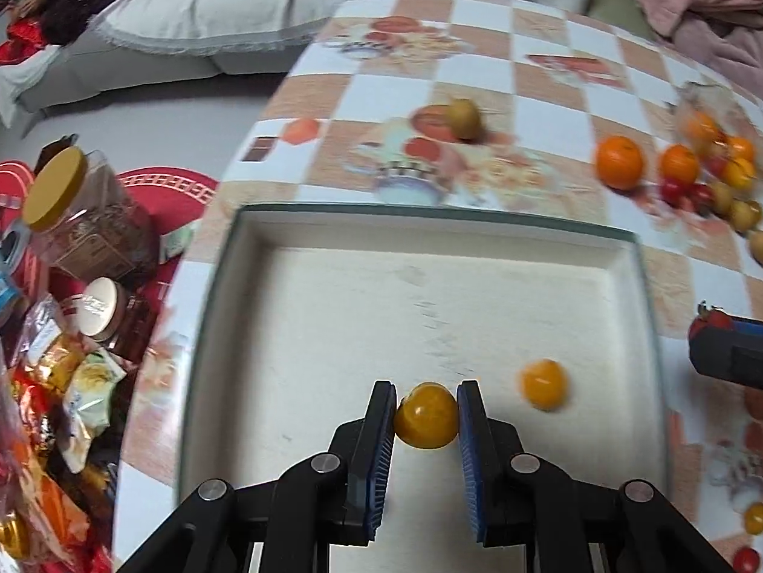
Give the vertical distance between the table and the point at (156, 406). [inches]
0.0
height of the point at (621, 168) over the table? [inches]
0.9
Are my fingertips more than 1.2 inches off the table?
yes
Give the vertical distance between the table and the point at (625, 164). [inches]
1.0
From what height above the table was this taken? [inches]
7.0
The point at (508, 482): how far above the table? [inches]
3.6
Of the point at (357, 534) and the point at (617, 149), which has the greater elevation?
point at (357, 534)
